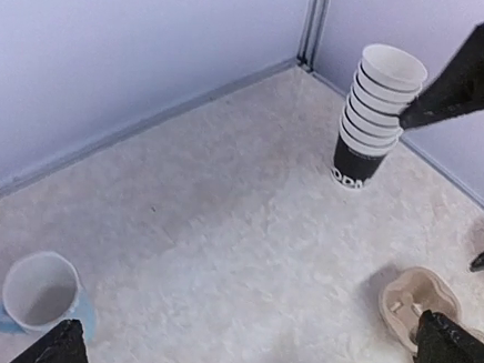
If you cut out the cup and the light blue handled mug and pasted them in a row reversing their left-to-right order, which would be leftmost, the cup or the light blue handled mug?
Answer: the cup
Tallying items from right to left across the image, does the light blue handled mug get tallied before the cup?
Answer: no
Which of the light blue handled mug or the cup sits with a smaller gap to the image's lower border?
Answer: the light blue handled mug
